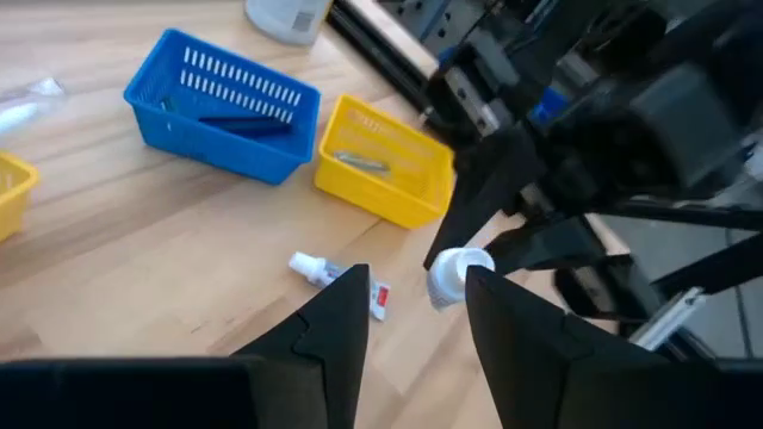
The approach depth from the fingertips to the yellow bin near (385, 167) is about 37.8 centimeters.
The side of the gripper that the yellow bin near (385, 167) is on is the left.
